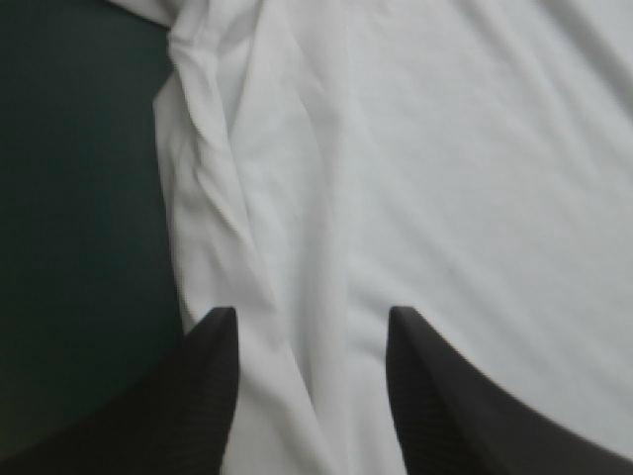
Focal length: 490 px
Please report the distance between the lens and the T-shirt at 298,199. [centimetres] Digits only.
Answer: 24
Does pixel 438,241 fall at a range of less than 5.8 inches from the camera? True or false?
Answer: false
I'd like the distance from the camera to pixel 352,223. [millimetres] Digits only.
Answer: 241
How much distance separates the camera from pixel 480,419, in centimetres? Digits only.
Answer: 7
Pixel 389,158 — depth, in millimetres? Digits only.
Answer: 253
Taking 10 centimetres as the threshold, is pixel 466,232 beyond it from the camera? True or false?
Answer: true
